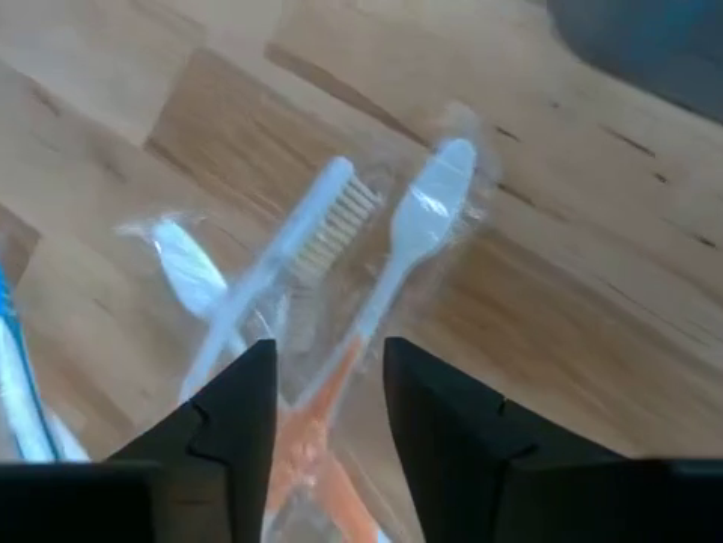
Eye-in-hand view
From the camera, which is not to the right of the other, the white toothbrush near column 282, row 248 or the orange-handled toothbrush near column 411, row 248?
the white toothbrush

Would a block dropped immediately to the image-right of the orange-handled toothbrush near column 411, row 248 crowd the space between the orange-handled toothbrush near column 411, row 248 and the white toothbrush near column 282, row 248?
no

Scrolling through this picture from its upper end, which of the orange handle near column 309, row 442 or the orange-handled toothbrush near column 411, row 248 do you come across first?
the orange-handled toothbrush

